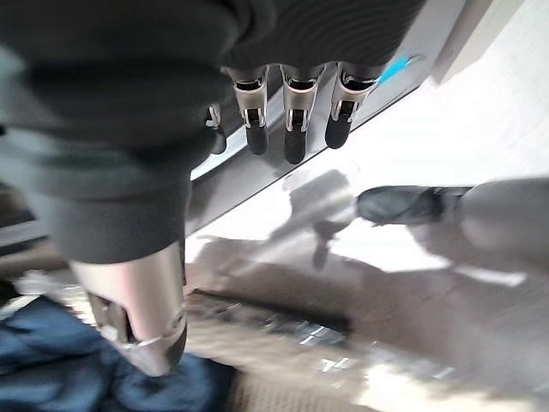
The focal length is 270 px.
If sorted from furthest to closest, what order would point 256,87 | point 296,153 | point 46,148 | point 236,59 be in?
point 296,153, point 256,87, point 236,59, point 46,148

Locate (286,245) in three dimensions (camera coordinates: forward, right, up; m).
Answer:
(0.591, 0.054, -0.059)

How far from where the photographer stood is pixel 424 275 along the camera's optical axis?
517mm

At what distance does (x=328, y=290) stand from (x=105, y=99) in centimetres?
57.4

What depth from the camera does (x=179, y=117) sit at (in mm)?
53

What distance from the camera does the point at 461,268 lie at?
0.497 meters

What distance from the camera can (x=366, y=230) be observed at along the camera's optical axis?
0.547 meters

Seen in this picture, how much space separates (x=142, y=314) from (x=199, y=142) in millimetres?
50

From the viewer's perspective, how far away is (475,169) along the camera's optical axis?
1.627 ft

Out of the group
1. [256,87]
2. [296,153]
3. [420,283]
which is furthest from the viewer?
[420,283]

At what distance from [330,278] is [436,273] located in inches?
7.60

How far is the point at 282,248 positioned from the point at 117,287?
0.532 metres

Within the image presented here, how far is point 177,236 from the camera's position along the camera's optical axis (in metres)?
0.070

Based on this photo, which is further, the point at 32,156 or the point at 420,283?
the point at 420,283

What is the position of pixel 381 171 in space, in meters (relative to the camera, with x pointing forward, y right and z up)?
(0.545, 0.240, 0.096)

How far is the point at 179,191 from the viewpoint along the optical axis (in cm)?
6.4

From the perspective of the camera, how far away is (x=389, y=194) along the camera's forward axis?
51.0 cm

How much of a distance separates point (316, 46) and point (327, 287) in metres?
0.547

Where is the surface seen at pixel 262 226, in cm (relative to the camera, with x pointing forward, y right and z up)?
(60.3, 0.1, -1.6)

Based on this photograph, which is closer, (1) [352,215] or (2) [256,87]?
(2) [256,87]

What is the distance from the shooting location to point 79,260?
6.3 cm

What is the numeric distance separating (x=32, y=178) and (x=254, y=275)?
572 millimetres
